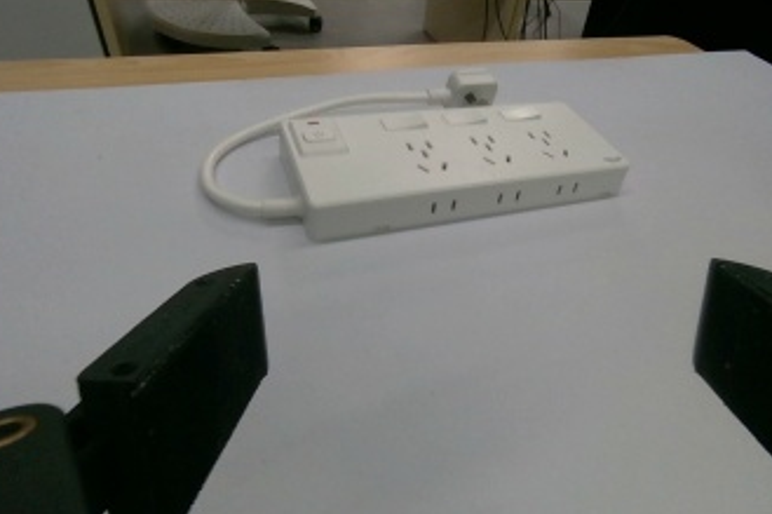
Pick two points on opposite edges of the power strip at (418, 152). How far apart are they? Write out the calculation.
True span ≈ 26.2 cm
Opposite edges: (200, 187), (590, 125)
Span in the image = √((590 - 200)² + (187 - 125)²) = 395 px
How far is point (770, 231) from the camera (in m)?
0.350
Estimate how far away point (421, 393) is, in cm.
22.1
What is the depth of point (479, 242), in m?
0.296
